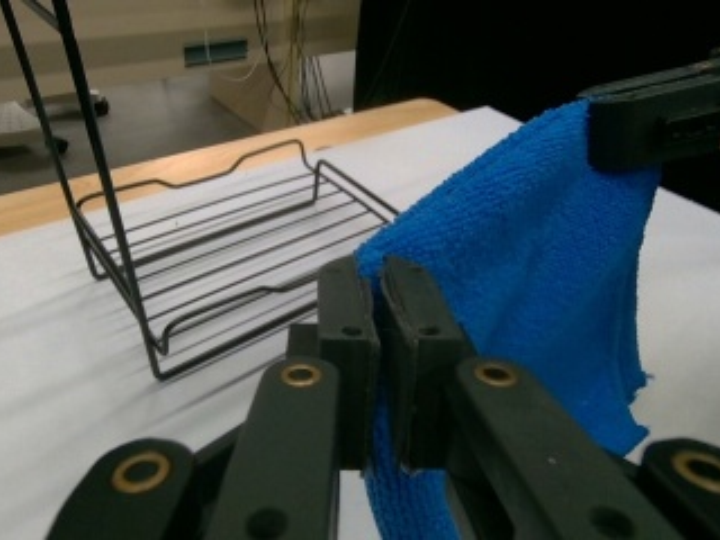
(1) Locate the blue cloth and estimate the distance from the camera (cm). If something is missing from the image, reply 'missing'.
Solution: <518, 259>, 16 centimetres
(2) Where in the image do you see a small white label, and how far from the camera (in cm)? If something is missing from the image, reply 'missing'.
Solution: missing
